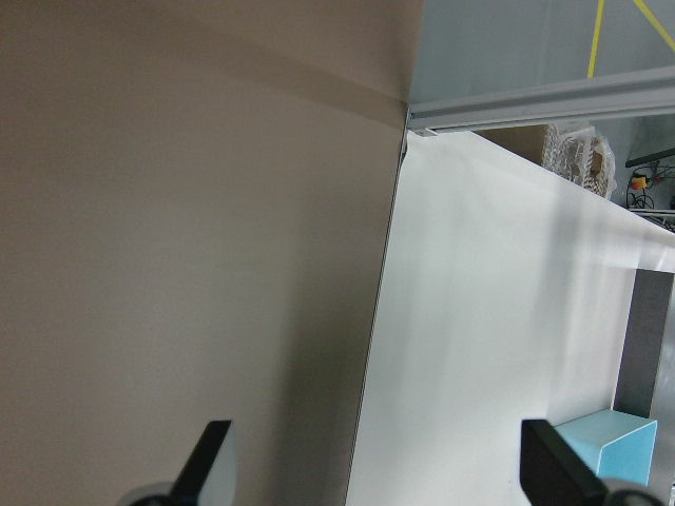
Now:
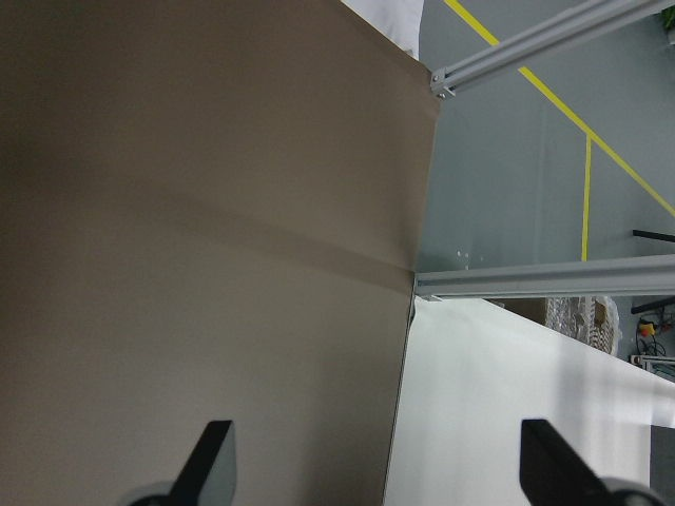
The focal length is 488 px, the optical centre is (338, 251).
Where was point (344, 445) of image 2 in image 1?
[331, 285]
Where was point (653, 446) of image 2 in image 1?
[636, 287]
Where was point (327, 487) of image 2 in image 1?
[315, 325]
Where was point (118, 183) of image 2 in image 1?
out of view
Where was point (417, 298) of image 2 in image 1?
[409, 133]
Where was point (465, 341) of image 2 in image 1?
[459, 181]
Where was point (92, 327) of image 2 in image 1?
[32, 156]
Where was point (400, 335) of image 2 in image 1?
[390, 174]
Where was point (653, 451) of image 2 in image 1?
[635, 292]
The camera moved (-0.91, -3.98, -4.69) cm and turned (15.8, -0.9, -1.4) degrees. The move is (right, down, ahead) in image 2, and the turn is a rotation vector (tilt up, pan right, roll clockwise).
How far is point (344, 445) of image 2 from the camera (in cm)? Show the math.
Match in image 1: (331, 285)
Lens distortion: small
Corrected for the turn = (331, 285) rotated by (-15.8, 0.9, 1.4) degrees = (336, 426)
Disparity in y = 426 - 445 = -19 px
Pixels from centre = 426 - 251 = 175 px
Depth = (focal length * move down - pixels from centre * move ahead) / disparity = (488 * (-3.98) - 175 * (-4.69)) / (-19) = (-1942.24 - (-820.75)) / (-19) = -1121.49 / (-19) = 59.0 cm
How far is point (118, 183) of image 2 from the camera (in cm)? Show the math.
Match in image 1: out of view, so can't triangulate
Estimated depth: about 43.6 cm
